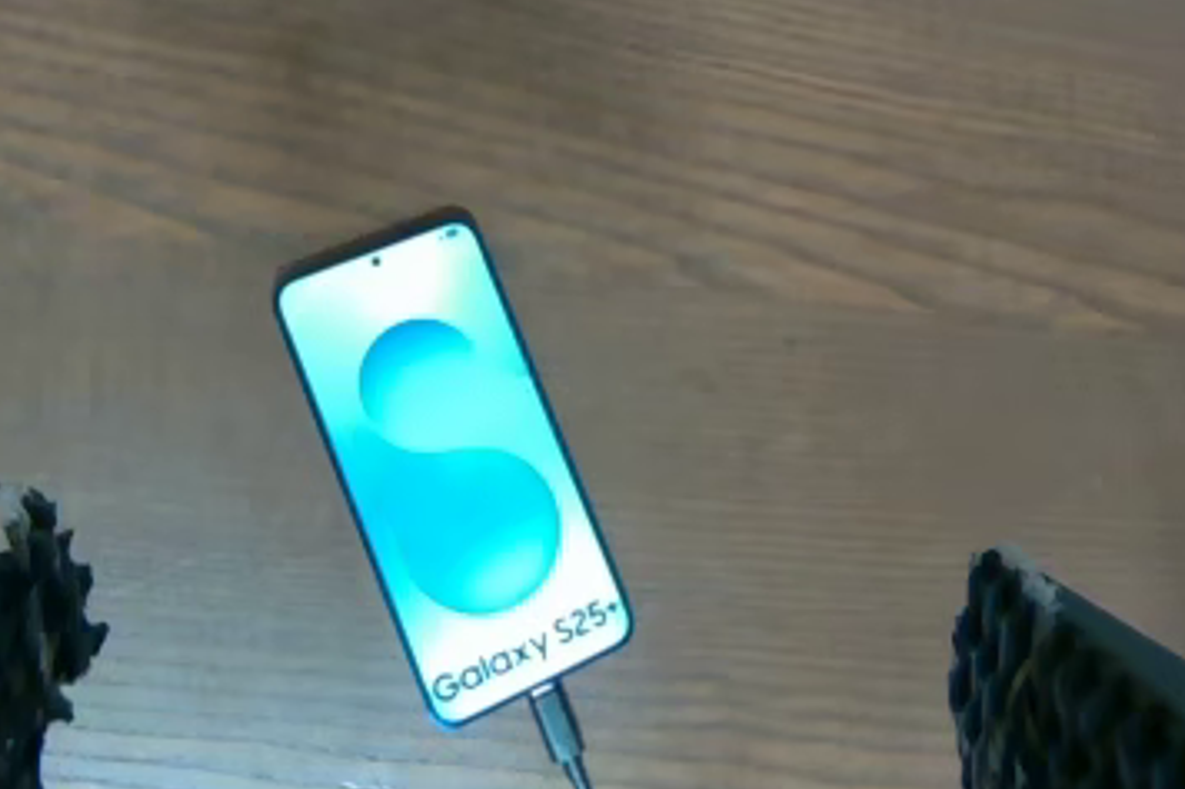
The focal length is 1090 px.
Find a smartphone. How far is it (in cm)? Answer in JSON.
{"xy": [467, 497], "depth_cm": 36.5}
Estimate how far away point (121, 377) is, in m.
0.356
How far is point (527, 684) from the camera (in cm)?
36.0
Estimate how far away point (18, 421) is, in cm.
34.7
